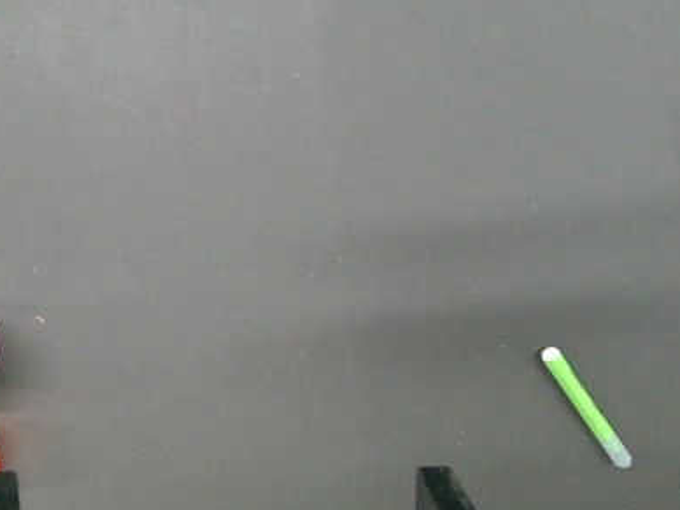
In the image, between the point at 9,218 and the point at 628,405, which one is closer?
the point at 9,218

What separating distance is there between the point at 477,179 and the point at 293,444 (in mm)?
281

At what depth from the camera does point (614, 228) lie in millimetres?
579

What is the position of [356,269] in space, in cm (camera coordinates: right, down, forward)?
(1.3, 1.2, 57.3)

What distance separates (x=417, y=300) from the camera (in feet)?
1.914

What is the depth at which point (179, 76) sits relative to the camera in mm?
524

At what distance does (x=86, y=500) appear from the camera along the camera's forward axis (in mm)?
615

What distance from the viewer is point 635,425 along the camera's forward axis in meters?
0.625

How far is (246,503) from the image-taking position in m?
0.624

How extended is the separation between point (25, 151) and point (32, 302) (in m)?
0.130

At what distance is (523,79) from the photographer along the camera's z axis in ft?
1.781

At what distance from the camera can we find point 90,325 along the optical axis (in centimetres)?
57.1

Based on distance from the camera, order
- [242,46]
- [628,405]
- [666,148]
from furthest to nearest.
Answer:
[628,405] > [666,148] > [242,46]

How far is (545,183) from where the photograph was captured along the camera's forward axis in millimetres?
565

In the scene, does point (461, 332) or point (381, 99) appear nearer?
point (381, 99)

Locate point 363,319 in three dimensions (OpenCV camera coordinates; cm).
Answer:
(1.9, 5.5, 58.5)

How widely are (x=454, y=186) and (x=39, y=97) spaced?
341mm

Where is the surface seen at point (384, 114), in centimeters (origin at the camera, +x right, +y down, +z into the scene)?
(3.4, -11.0, 54.2)

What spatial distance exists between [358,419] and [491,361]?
12.6 cm

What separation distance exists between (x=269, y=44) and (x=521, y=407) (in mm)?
376

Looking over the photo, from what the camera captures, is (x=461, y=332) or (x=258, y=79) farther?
(x=461, y=332)

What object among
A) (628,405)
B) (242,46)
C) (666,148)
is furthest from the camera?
(628,405)

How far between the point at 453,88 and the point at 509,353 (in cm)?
22.9
